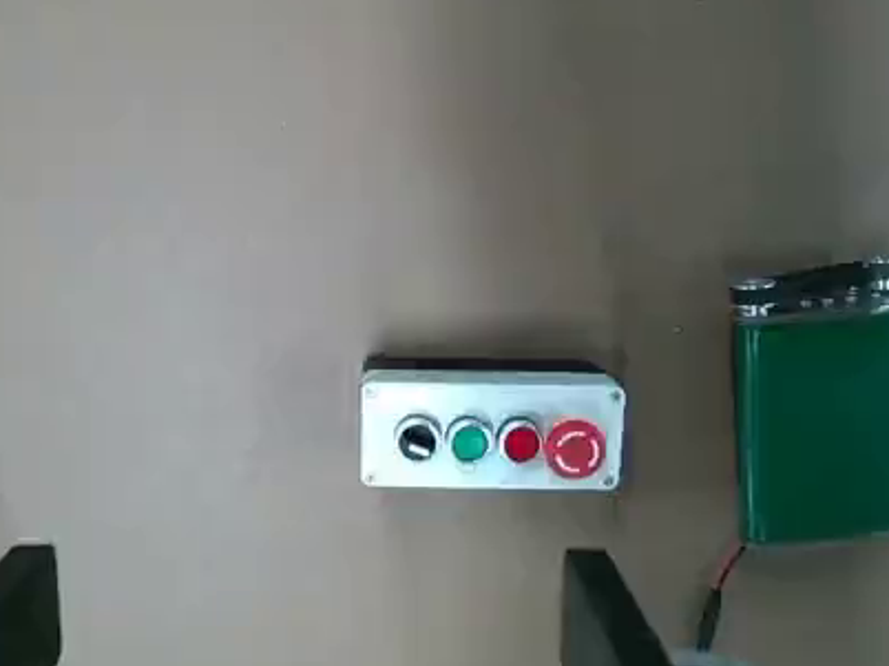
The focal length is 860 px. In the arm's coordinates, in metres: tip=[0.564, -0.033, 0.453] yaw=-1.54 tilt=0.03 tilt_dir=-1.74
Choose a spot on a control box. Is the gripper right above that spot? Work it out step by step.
Control box: at (492, 432)
Where the gripper would land: (342, 271)
Offset right in the picture ~ 0.095 m
Offset up in the picture ~ -0.097 m
Picture right, in the arm's axes = (cos(yaw), sin(yaw)) = (cos(-1.54), sin(-1.54)) = (0.031, -1.000)
Picture up, in the arm's axes = (-sin(yaw), cos(yaw)) = (1.000, 0.031)
Move = offset right * picture right + offset up * picture up = 0.095 * (0.031, -1.000) + (-0.097) * (1.000, 0.031) = (-0.094, -0.098) m
New position = tip + move = (0.564, -0.033) + (-0.094, -0.098) = (0.470, -0.131) m
Length of the move = sqrt((-0.094)**2 + (-0.098)**2) = 0.136 m
Lined up (within 0.02 m)? 0.136 >= 0.02, so no
